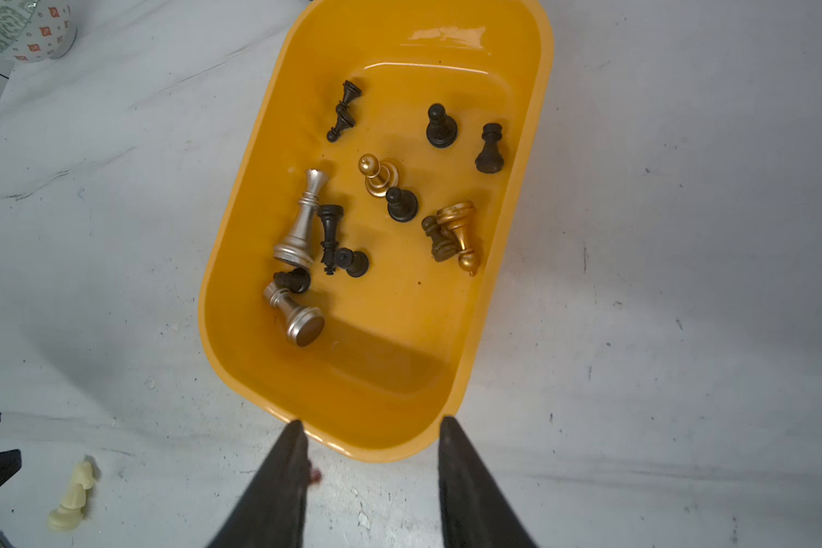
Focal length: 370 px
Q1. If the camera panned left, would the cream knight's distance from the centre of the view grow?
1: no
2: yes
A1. 1

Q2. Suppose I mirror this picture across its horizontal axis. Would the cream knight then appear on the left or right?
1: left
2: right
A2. 1

